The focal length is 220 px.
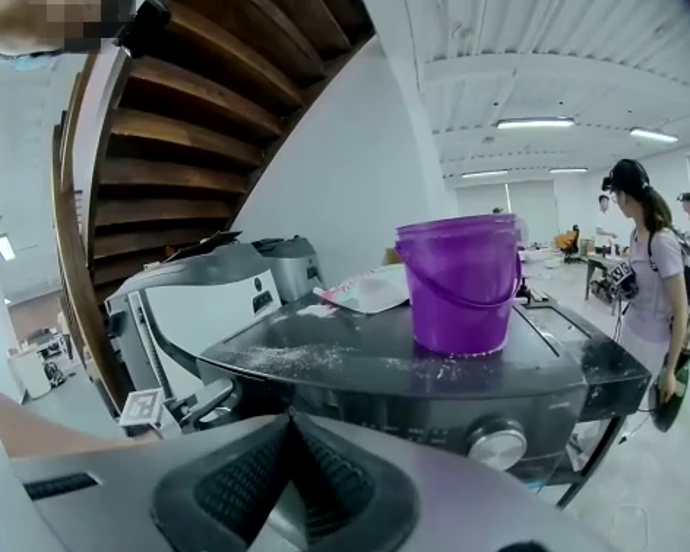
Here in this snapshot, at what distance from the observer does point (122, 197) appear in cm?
89.7

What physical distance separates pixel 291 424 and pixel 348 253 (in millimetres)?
1517

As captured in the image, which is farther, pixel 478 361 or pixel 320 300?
pixel 320 300

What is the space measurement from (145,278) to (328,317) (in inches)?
24.62

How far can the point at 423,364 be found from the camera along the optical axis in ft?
0.843

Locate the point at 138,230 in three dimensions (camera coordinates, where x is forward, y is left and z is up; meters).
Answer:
(1.147, 1.432, 0.389)

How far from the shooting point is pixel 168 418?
0.638 ft

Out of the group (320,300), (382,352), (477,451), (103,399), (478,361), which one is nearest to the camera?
(477,451)

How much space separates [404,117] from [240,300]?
1.522 m

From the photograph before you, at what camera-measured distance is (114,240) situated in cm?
98.5

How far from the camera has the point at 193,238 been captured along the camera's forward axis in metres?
1.603

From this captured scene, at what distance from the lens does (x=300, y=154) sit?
60.49 inches

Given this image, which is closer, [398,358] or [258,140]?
[398,358]

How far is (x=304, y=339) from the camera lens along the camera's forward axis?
38.3 cm

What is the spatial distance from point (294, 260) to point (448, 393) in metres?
1.149

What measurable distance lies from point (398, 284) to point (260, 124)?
1.460m

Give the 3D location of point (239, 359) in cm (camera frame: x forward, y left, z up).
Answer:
(31.7, 17.3, -13.8)

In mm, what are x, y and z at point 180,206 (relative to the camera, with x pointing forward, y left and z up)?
(1313, 1160, 552)

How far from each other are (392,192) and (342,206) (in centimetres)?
34.3

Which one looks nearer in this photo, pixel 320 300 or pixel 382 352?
pixel 382 352

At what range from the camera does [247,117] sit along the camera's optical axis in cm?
115.9

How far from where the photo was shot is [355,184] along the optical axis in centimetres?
149.0

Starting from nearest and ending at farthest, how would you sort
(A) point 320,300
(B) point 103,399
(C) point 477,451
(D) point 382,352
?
(C) point 477,451 → (D) point 382,352 → (A) point 320,300 → (B) point 103,399
